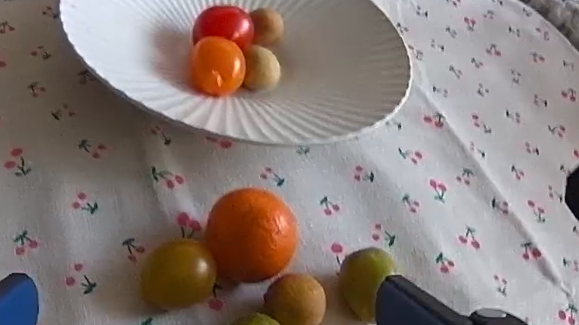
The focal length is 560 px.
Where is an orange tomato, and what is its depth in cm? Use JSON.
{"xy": [216, 65], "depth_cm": 30.6}
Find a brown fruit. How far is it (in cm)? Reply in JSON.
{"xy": [295, 303], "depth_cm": 22.1}
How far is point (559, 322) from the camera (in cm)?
25.2
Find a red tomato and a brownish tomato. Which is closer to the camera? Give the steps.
Red tomato: pixel (224, 24), depth: about 33.2 cm
Brownish tomato: pixel (177, 273), depth: about 22.0 cm
Comparison: 22.0 < 33.2
Answer: brownish tomato
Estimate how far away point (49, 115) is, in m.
0.291
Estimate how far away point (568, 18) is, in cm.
45.2
